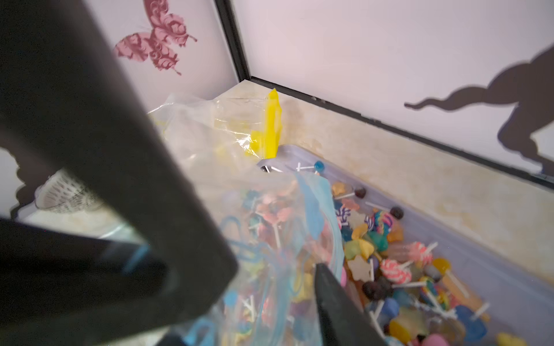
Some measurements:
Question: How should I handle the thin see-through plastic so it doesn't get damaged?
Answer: Grip gently, don't tear it

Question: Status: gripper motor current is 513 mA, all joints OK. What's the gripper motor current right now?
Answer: 513 mA

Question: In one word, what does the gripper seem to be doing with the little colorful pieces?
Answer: Bagging

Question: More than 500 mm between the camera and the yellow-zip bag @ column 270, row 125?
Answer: No.

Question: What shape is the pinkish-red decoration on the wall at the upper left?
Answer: A butterfly

